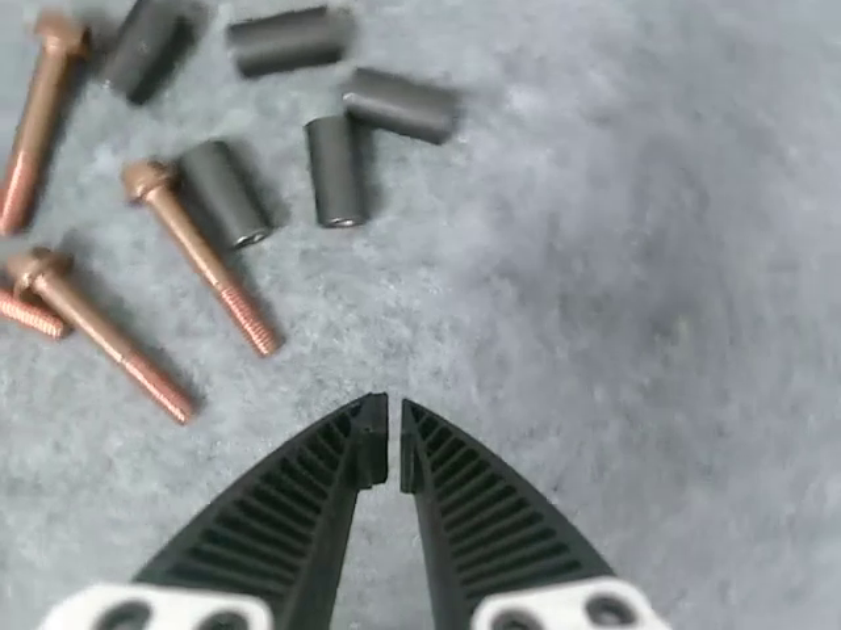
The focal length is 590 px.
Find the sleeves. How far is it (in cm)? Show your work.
Position in the image: (338, 171)
Endpoints: (327, 117), (343, 226)
Apparent size = √((343 - 327)² + (226 - 117)²) = 110 px
Physical size ≈ 3.6 cm
Distance = focal length · physical size / apparent size = 590 · 3.6 / 110 = 19.3 cm
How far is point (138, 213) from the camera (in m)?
0.206
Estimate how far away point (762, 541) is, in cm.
23.1
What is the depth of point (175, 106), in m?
0.205
